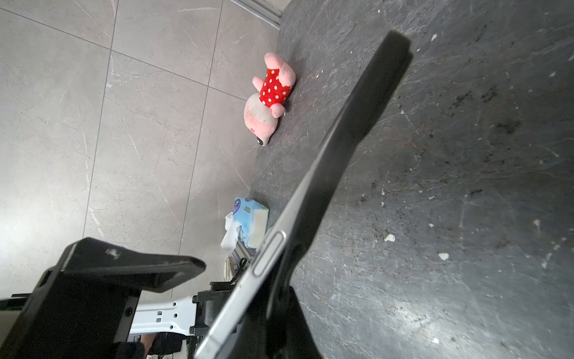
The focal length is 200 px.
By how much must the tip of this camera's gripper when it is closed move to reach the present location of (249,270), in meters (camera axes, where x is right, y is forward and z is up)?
(-0.010, -0.024, 0.021)

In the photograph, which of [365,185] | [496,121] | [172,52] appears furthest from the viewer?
[172,52]

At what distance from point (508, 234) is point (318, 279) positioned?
23.1cm

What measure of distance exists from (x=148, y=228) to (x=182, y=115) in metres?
0.34

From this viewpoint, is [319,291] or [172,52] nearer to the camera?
[319,291]

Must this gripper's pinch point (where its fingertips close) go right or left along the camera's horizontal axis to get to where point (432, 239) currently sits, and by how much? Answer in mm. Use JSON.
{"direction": "right", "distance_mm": 152}

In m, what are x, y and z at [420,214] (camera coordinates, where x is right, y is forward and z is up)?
(0.150, 0.209, -0.034)

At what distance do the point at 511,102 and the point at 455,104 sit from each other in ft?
0.13

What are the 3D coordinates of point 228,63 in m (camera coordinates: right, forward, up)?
(-0.158, 0.662, 0.356)

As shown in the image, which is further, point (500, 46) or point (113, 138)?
point (113, 138)

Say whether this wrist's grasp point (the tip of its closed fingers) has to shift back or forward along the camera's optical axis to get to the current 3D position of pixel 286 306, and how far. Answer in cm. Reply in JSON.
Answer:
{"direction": "back", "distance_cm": 2.0}

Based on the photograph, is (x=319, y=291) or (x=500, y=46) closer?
(x=500, y=46)

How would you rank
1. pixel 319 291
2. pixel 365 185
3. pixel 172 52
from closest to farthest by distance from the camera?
pixel 365 185, pixel 319 291, pixel 172 52

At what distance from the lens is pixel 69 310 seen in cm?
12.1

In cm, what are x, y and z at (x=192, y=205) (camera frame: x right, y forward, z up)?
(-27.9, 67.0, -7.8)

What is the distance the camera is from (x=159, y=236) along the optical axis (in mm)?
636

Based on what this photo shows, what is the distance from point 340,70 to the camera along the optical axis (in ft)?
1.16

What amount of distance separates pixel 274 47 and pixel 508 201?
0.75 m

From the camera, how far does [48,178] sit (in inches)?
19.86

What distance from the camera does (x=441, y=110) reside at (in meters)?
0.20

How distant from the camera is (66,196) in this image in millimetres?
525

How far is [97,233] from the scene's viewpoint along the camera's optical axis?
0.56 m

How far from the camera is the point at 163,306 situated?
379 millimetres

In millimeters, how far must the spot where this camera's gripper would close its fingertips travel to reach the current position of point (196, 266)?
72

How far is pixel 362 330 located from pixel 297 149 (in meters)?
0.31

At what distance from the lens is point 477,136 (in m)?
0.18

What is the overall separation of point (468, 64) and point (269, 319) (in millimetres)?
266
